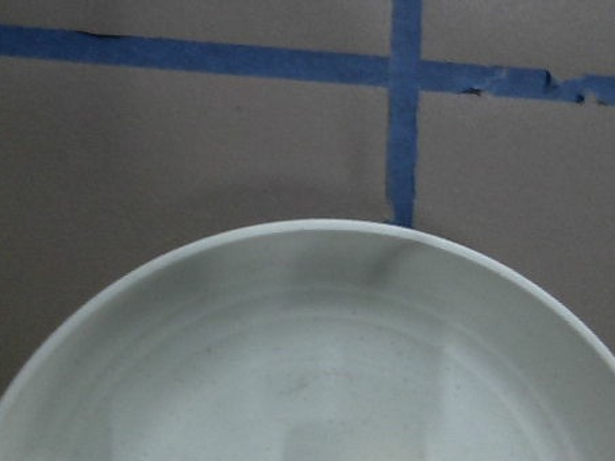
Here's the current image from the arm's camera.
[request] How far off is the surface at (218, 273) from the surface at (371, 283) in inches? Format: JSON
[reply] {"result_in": 1.7}
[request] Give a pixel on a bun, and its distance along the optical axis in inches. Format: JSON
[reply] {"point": null, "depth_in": null}
